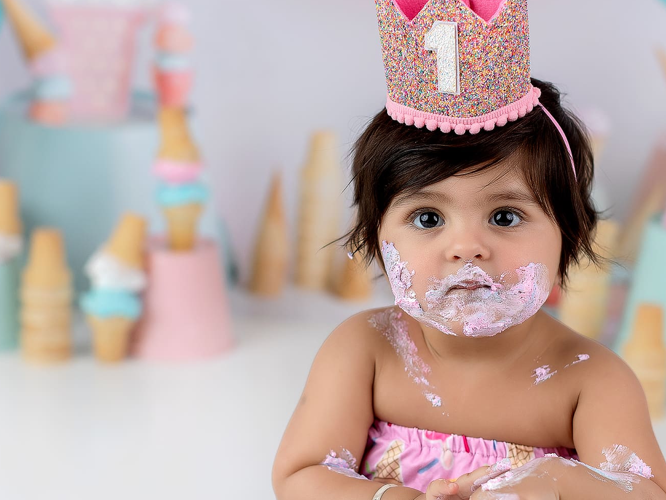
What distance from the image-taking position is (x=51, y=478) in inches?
55.4

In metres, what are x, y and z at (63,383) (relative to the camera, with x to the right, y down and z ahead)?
(-0.40, 0.20, 1.70)

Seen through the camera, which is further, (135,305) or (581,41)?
(581,41)

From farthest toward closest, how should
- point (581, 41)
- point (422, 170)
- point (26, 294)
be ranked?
point (581, 41) > point (26, 294) > point (422, 170)

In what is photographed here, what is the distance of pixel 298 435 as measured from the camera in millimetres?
974

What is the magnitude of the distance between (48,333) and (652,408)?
90cm

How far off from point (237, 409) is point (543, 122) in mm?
844

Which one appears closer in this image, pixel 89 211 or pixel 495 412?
pixel 495 412

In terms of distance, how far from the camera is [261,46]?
88.1 inches

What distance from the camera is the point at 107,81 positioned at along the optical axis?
6.33 ft

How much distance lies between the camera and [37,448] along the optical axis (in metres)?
1.49

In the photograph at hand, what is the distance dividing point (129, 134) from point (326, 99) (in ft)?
1.67

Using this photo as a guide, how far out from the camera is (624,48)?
7.18ft

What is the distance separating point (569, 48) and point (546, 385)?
137 cm

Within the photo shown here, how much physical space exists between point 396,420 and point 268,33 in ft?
4.53

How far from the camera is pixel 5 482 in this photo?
1.39 meters

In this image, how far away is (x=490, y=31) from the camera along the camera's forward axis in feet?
2.82

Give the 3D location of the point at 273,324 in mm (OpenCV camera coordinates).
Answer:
(-104, 130, 1988)

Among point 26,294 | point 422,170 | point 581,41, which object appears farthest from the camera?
point 581,41

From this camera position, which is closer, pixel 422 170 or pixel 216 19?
pixel 422 170

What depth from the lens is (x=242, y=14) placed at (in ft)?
7.26

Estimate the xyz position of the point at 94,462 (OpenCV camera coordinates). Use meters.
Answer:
(-0.30, 0.27, 1.45)

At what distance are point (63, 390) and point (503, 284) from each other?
0.97 meters
